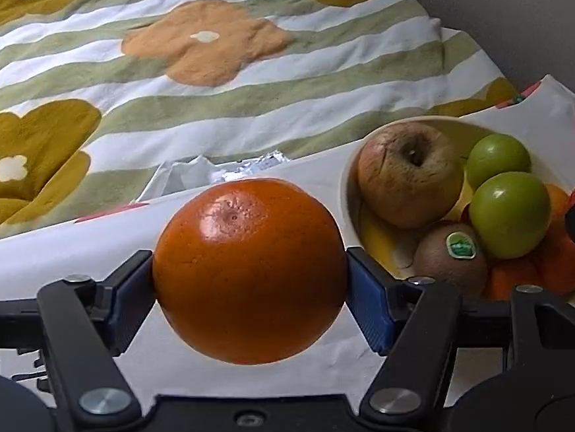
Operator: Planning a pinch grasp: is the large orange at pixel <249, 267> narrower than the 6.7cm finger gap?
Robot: yes
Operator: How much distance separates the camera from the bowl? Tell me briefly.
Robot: 33.2cm.
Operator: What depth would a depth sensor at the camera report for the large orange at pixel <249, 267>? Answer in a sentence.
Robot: I'd estimate 12.3cm.
